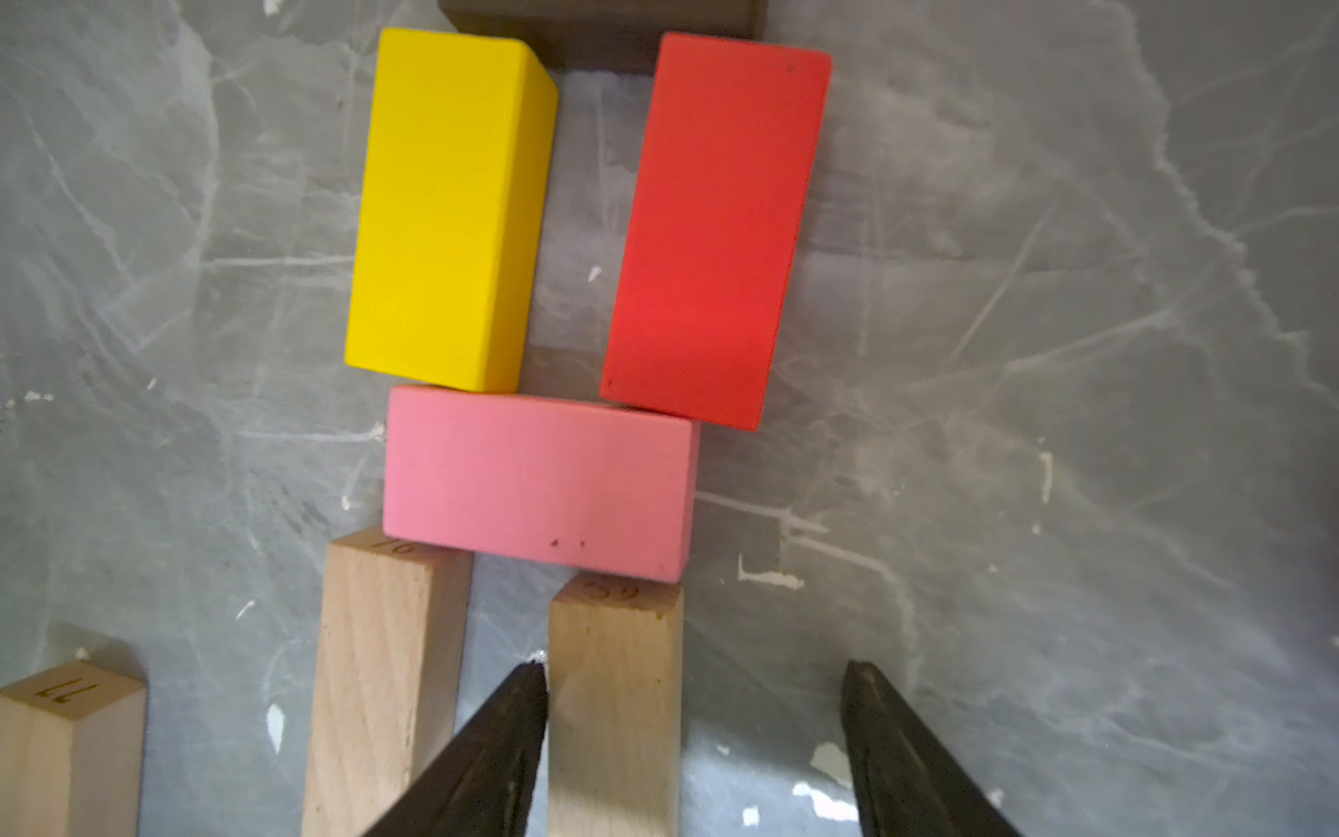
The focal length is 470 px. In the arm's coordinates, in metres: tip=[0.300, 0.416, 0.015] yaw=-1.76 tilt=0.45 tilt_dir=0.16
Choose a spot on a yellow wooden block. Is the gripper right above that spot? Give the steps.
Yellow wooden block: pixel (467, 94)
Going straight down, the gripper lands at: (685, 689)
Gap right in the picture ≈ -0.037 m
Gap up in the picture ≈ 0.105 m
Picture right, in the arm's axes = (cos(yaw), sin(yaw)) = (cos(-1.76), sin(-1.76)) = (-0.188, -0.982)
Picture up, in the arm's axes = (-sin(yaw), cos(yaw)) = (0.982, -0.188)
Move = gap right * picture right + gap up * picture up = -0.037 * (-0.188, -0.982) + 0.105 * (0.982, -0.188) = (0.110, 0.017) m
Goal = tip + move = (0.300, 0.416) + (0.110, 0.017) = (0.410, 0.433) m
Distance to move = sqrt(0.110^2 + 0.017^2) = 0.111 m
Lined up (within 0.02 m)? 0.111 >= 0.02, so no
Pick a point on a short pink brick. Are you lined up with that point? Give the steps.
Short pink brick: pixel (527, 478)
Going straight down, the gripper lands at: (685, 689)
Gap right in the picture ≈ -0.028 m
Gap up in the picture ≈ 0.041 m
Picture right, in the arm's axes = (cos(yaw), sin(yaw)) = (cos(-1.76), sin(-1.76)) = (-0.188, -0.982)
Picture up, in the arm's axes = (-sin(yaw), cos(yaw)) = (0.982, -0.188)
Move = gap right * picture right + gap up * picture up = -0.028 * (-0.188, -0.982) + 0.041 * (0.982, -0.188) = (0.046, 0.020) m
Goal = tip + move = (0.300, 0.416) + (0.046, 0.020) = (0.346, 0.436) m
Distance to move = sqrt(0.046^2 + 0.020^2) = 0.050 m
Lined up (within 0.02 m)? 0.050 >= 0.02, so no
